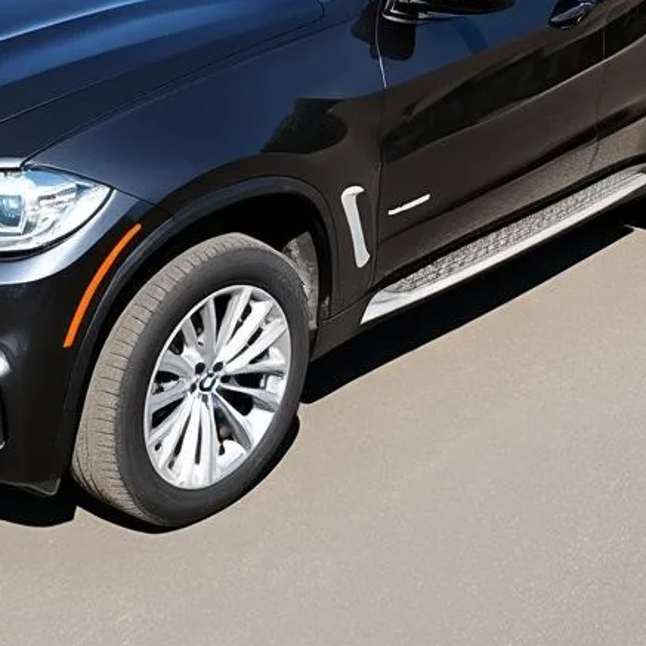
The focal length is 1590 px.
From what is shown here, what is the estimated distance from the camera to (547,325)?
544 cm

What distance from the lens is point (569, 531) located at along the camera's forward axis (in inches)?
167

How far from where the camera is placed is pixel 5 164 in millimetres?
3559

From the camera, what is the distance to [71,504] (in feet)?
13.9

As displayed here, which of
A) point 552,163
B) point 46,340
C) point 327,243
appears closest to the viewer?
point 46,340

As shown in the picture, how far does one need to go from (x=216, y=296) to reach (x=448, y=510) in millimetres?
887

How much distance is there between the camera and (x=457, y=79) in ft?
14.8

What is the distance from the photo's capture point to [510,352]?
5.24 m

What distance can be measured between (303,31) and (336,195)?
1.45 feet

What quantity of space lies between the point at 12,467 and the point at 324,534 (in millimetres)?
898

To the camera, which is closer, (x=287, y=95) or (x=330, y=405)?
(x=287, y=95)

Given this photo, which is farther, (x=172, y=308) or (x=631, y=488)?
(x=631, y=488)

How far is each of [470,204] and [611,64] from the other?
0.82 m

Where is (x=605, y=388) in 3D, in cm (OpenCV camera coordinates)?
(87, 19, 503)

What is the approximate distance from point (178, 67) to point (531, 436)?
5.19 feet

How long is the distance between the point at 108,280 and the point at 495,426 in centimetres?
156

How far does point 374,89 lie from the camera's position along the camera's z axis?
425 centimetres

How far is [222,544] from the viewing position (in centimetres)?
411

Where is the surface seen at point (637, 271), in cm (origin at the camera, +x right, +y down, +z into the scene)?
(115, -19, 591)

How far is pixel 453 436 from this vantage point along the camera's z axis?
184 inches

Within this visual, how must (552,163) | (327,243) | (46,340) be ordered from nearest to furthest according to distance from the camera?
(46,340) → (327,243) → (552,163)

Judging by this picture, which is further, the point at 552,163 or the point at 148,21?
the point at 552,163

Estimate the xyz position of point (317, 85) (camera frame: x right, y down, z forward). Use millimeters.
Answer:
(-14, -620, 4109)
